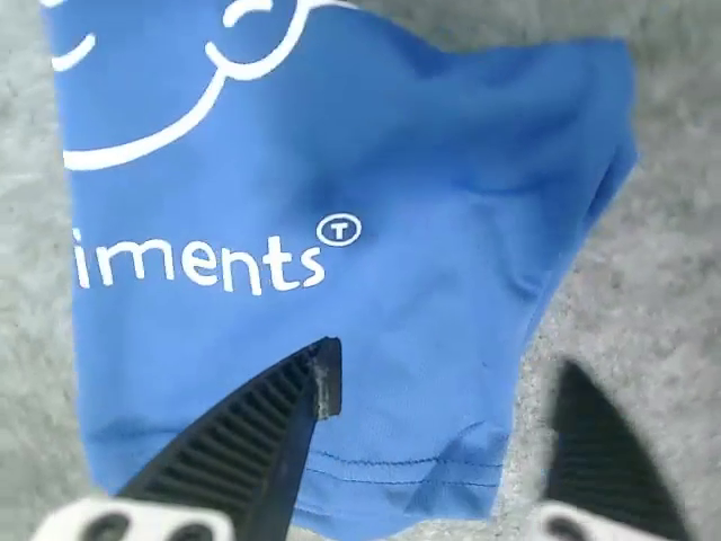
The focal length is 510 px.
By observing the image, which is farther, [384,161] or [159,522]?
[384,161]

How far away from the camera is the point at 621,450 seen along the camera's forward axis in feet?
0.305

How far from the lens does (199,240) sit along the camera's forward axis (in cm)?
15.3

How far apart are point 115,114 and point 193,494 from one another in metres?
0.107

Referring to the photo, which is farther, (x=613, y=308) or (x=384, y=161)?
(x=613, y=308)

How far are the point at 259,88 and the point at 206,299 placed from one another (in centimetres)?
6.6

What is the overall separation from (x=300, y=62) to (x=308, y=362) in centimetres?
7.6

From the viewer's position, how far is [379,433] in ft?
0.575

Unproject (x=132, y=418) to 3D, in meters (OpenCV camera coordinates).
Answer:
(-0.083, 0.051, 0.178)

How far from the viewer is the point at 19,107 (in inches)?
6.01

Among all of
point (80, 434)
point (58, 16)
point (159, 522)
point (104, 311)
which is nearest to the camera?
point (159, 522)

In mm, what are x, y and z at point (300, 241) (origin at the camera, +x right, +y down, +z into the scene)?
(-21, -9, 150)

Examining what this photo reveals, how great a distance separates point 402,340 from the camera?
16.1 centimetres

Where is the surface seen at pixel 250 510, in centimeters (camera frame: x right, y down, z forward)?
(-1.9, 3.8, 8.1)

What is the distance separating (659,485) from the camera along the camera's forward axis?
0.278 feet

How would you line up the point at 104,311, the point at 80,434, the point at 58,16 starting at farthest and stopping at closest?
the point at 80,434 → the point at 104,311 → the point at 58,16

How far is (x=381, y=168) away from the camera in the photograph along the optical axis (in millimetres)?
140

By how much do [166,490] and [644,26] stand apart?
0.508 feet

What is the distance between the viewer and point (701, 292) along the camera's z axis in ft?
0.538

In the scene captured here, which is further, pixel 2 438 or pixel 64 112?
pixel 2 438

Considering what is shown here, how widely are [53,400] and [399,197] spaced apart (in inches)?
6.20

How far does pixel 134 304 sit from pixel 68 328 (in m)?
0.039

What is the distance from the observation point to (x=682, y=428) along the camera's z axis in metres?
0.187
